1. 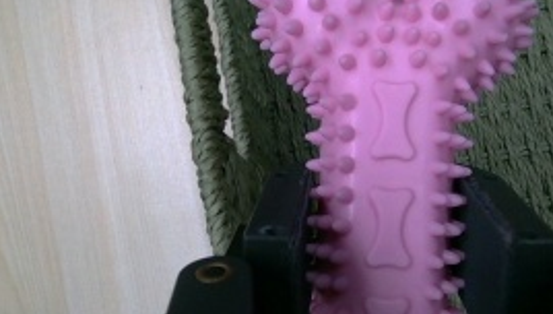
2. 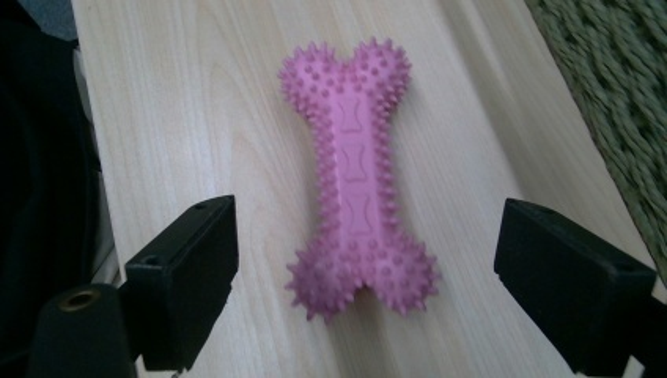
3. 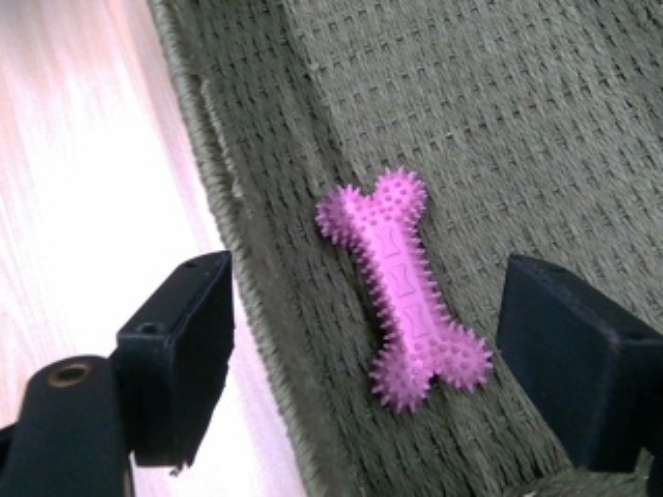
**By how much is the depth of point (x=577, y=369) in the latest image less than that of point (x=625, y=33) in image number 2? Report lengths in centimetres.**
5.9 cm

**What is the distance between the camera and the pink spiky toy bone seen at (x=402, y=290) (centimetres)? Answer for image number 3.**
22.0 cm

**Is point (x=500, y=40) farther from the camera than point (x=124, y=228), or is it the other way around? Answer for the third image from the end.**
point (x=124, y=228)

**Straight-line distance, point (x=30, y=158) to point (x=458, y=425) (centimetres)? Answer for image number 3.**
31.0 cm

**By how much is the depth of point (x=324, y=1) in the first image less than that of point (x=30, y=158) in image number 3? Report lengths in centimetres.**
20.9 cm

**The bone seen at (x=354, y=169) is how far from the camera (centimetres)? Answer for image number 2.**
13.6 cm

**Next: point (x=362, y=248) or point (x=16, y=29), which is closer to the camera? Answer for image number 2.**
point (x=362, y=248)

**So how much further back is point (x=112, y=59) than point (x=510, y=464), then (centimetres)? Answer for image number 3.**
7.8 cm

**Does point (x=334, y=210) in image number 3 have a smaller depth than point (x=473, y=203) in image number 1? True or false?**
false

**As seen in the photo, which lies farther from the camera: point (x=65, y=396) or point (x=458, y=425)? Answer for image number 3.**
point (x=458, y=425)

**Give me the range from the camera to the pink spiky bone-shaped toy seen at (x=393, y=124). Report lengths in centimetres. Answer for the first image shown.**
7.7 cm

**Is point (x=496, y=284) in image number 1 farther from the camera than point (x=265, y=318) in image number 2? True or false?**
false

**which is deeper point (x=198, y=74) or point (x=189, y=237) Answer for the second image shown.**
point (x=198, y=74)

